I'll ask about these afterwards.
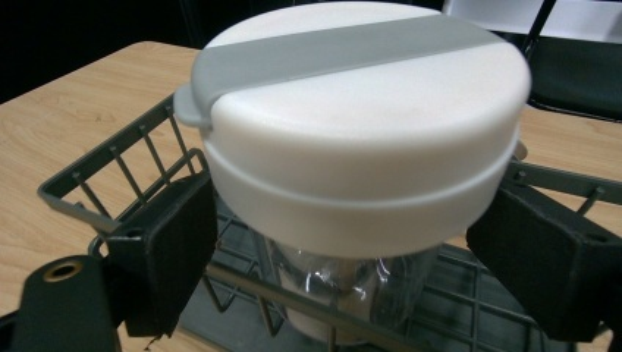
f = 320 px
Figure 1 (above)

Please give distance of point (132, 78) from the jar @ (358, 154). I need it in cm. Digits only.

47.1

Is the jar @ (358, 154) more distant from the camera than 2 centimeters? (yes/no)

yes

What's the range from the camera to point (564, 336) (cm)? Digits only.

6.5

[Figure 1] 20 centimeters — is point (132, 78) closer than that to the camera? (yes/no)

no

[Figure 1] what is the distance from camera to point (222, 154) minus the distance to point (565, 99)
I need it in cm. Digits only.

-62.0

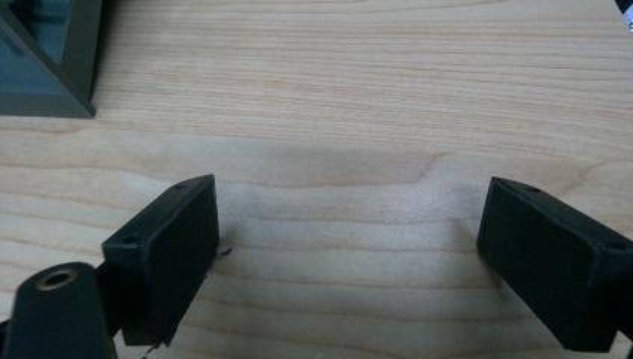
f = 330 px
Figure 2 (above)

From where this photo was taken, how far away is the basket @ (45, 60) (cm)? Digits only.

10.5

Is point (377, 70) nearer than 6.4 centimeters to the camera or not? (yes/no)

no

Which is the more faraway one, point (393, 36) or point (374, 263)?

point (393, 36)

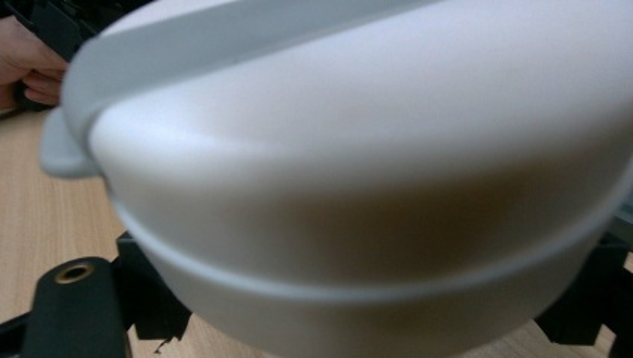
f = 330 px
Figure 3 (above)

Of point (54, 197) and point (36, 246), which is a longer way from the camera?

point (54, 197)

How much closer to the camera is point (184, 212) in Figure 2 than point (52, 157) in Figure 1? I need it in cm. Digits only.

23.7

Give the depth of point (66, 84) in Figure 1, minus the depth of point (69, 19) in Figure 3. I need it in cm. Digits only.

18.1

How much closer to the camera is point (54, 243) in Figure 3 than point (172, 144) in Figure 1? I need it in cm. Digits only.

14.1

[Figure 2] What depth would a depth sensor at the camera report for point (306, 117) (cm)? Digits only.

12.4

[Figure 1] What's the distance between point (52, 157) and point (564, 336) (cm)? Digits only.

39.2

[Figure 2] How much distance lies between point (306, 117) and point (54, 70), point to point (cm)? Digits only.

8.7

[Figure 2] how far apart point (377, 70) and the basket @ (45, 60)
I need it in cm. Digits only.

11.8

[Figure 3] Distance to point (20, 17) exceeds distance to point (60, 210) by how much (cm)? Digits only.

4.3

